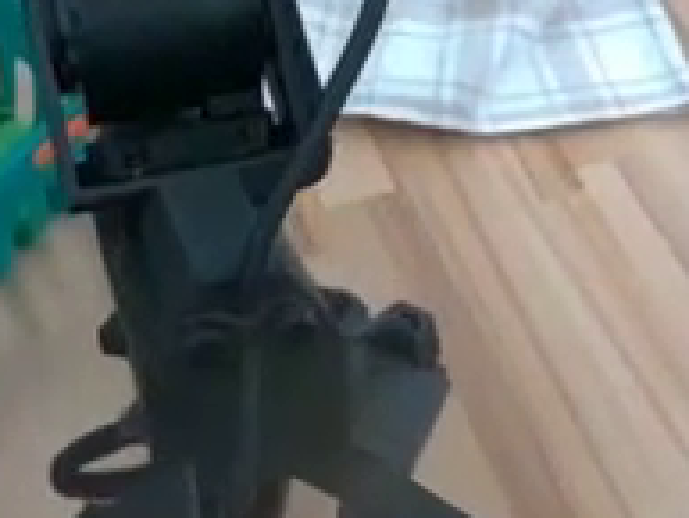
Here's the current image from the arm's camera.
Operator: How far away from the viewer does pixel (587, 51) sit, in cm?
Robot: 70.1 centimeters.
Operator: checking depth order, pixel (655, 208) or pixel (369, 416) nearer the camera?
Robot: Pixel (369, 416).
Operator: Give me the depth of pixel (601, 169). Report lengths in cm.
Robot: 66.2 centimeters.
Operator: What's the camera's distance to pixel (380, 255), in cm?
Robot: 61.5 centimeters.
